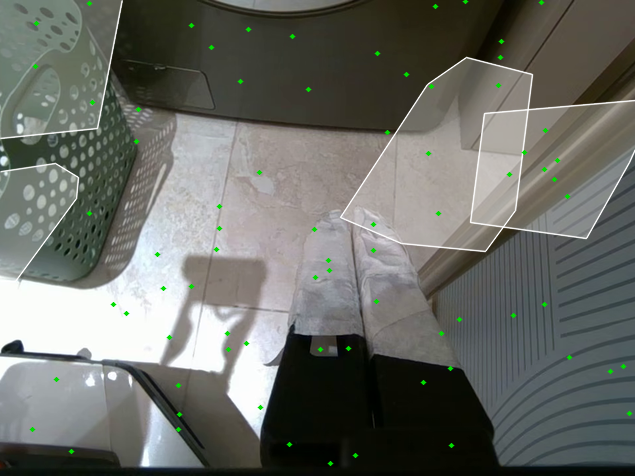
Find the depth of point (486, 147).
80.5 centimetres
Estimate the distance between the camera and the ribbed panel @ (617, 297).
24.7 centimetres
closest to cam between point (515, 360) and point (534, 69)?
point (515, 360)
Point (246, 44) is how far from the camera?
64.3 centimetres
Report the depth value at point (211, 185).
79.1 centimetres
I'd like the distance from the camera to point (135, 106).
83.8 centimetres
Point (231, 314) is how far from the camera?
71.4 centimetres
